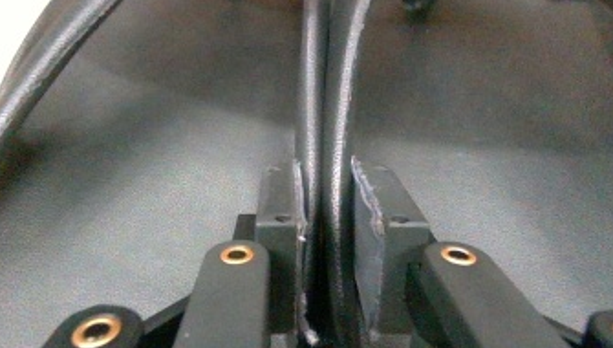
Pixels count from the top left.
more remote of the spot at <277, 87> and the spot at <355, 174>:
The spot at <277, 87>.
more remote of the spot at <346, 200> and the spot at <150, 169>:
The spot at <150, 169>.
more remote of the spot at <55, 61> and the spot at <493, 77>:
The spot at <493, 77>.
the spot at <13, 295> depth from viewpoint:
12cm.
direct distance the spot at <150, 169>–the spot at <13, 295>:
6cm.
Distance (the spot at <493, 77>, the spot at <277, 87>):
10cm.
